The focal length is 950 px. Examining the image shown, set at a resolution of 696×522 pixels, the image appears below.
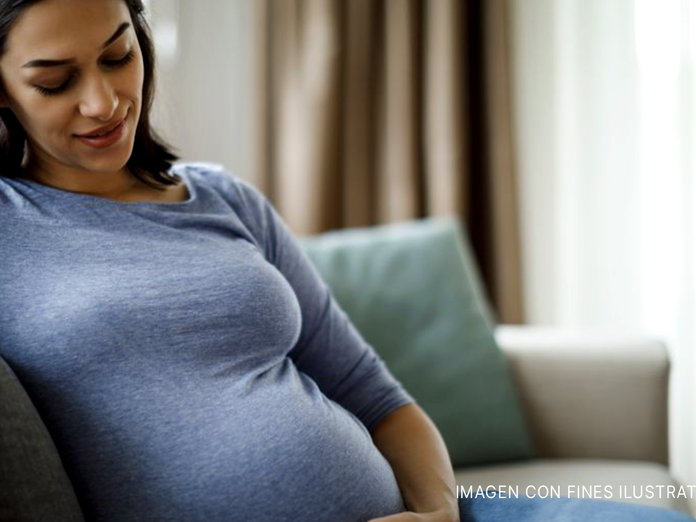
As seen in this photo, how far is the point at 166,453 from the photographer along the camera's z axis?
1.08 meters

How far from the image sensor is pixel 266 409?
3.78ft

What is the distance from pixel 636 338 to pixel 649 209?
0.81 m

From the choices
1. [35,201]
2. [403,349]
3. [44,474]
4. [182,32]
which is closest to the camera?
[44,474]

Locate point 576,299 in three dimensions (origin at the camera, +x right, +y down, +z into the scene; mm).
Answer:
(691, 115, 2924)

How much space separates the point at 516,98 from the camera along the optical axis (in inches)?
115

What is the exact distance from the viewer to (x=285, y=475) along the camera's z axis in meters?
1.12

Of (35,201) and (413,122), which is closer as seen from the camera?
(35,201)

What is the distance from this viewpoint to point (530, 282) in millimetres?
2984

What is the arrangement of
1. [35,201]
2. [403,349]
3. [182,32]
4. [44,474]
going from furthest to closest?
[182,32]
[403,349]
[35,201]
[44,474]

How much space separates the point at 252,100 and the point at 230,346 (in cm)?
163

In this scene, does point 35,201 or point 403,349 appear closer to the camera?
point 35,201

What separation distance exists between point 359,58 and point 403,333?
114cm

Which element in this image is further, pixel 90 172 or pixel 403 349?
pixel 403 349

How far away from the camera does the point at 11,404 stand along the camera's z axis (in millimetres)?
998

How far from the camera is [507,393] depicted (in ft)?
6.31

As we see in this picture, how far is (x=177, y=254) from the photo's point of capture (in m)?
1.21

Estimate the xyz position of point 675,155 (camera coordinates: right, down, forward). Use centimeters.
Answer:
(89, -29, 266)

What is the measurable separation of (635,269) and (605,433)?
100 cm

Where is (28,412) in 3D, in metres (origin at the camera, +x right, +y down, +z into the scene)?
(-0.35, 0.17, 1.02)

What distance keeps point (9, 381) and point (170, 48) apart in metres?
1.68

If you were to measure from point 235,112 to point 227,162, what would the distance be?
0.49 ft

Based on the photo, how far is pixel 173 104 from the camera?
2.53 metres
